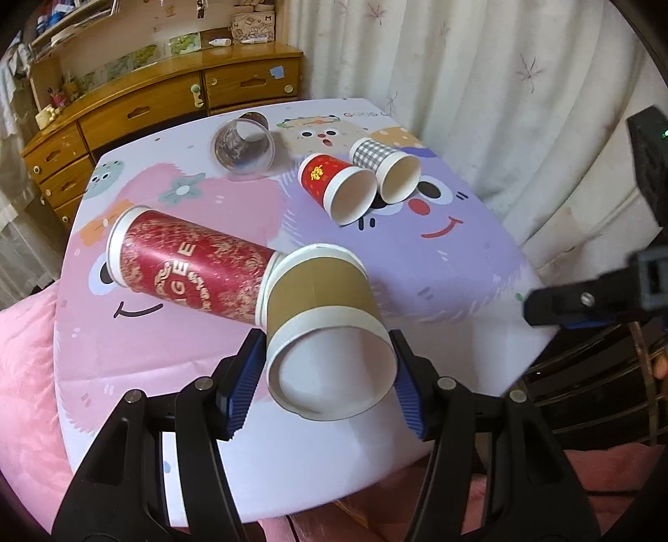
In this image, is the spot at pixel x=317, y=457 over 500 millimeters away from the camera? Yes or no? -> no
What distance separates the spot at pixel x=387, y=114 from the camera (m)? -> about 0.615 meters
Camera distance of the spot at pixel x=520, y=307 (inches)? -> about 12.0 inches
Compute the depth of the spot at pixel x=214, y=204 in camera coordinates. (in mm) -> about 351 millimeters
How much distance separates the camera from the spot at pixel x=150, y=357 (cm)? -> about 22.0 centimeters
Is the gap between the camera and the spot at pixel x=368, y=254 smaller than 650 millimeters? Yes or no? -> yes
